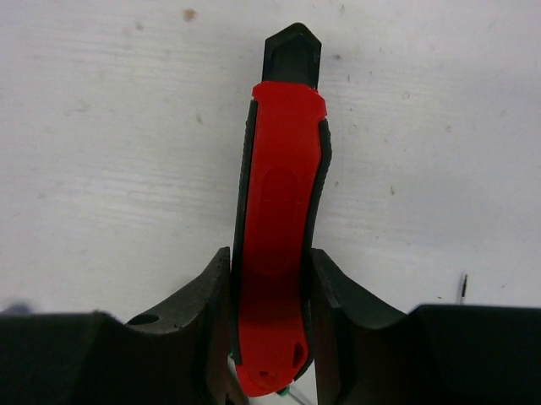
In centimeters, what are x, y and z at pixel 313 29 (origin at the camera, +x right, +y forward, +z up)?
(1.7, 14.9, 7.9)

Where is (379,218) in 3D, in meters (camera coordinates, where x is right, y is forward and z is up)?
(0.056, 0.178, -0.007)

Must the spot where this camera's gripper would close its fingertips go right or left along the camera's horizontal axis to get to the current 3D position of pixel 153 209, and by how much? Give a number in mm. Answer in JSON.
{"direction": "left", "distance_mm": 63}

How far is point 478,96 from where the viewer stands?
15.7 cm

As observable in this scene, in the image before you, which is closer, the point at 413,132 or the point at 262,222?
the point at 262,222

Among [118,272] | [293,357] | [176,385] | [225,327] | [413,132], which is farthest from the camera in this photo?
[118,272]

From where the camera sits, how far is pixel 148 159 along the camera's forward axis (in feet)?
0.559

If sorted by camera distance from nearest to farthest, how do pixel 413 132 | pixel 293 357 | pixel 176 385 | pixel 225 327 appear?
pixel 176 385 → pixel 225 327 → pixel 293 357 → pixel 413 132

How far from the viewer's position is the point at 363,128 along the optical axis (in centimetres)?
16.3

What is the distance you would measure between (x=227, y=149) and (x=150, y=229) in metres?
0.064

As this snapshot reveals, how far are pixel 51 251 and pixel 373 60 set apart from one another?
0.660 feet

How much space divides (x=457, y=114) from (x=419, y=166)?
0.098 feet

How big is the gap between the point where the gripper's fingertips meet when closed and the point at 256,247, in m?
0.027

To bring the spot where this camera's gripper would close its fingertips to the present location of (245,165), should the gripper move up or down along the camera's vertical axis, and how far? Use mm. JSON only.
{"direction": "up", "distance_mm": 37}

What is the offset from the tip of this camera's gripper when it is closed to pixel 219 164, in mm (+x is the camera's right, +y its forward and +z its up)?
(-26, 22, 44)

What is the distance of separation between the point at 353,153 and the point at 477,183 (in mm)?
67

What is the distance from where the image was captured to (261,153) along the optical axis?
0.114 m

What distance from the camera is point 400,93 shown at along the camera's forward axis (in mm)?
157

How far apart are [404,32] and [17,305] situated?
264 millimetres

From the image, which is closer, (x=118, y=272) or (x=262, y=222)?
(x=262, y=222)

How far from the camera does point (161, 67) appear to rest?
15.5 cm

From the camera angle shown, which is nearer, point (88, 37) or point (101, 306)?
point (88, 37)

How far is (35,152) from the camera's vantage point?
17.0 cm

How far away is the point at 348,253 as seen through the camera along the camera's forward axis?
186 millimetres

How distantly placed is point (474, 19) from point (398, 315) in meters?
0.143

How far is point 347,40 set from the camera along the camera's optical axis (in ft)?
0.492

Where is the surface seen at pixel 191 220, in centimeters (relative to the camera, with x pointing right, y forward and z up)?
(-4.5, 18.1, -0.9)
